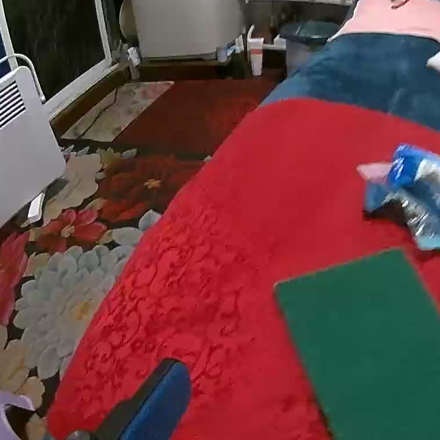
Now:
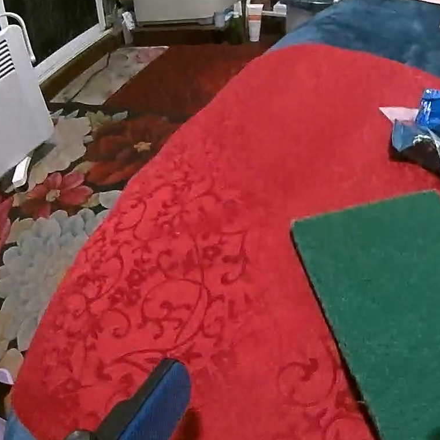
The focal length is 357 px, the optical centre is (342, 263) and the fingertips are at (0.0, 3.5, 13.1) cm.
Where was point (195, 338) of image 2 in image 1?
[199, 379]
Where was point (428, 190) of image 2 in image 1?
[395, 247]
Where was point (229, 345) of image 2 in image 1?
[226, 384]
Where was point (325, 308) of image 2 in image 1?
[302, 355]
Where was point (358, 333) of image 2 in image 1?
[328, 375]
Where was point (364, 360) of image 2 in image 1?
[332, 397]
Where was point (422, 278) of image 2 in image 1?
[385, 328]
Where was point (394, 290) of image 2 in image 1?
[359, 339]
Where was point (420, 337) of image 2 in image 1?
[381, 378]
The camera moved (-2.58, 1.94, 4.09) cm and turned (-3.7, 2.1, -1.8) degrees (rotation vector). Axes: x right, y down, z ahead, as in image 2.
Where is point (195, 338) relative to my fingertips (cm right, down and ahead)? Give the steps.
Match in image 1: (199, 379)
Lens distortion: too large to triangulate
Depth by eye ≈ 15.6 cm
Right of the camera ≈ -7.0 cm
Down from the camera ≈ 3.6 cm
From the fingertips = (right, down, depth) - fingertips = (-7.0, 3.6, 15.6) - (0.0, 3.5, 13.1) = (-7.0, 0.1, 2.5) cm
Between the fingers? no
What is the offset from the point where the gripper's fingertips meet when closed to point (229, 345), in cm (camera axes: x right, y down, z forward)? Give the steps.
Match in image 1: (226, 384)
Lens distortion: too large to triangulate
Depth by eye ≈ 15.7 cm
Right of the camera ≈ -5.3 cm
Down from the camera ≈ 3.8 cm
From the fingertips = (right, down, depth) - fingertips = (-5.3, 3.8, 15.7) - (0.0, 3.5, 13.1) = (-5.3, 0.3, 2.6) cm
Between the fingers? no
